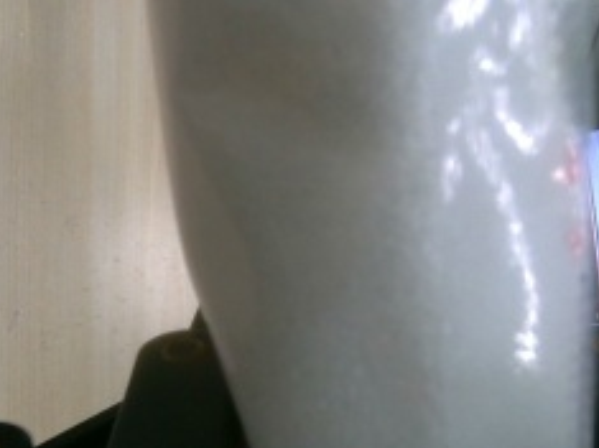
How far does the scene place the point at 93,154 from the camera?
25.0 centimetres

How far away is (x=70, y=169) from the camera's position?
23.5 cm

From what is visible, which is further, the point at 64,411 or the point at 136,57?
the point at 136,57

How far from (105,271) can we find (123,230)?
2.4cm

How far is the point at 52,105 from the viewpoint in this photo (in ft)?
0.747

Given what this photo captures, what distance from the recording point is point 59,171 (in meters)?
0.230

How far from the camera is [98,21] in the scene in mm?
257

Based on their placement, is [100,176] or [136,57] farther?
[136,57]

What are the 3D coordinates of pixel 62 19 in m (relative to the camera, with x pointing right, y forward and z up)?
(-0.100, 0.236, 0.087)

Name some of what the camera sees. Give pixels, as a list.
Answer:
- bag (388, 222)

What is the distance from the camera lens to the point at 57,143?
22.9 cm

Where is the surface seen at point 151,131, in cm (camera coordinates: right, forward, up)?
(-7.8, 29.5, 4.9)

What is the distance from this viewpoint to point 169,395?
7.1 cm

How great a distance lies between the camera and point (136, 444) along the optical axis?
63 mm

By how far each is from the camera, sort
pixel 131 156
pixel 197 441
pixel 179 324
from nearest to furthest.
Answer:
pixel 197 441 → pixel 131 156 → pixel 179 324

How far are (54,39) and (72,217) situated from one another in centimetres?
7.4

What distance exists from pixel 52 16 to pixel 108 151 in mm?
62

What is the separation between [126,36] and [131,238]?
101mm
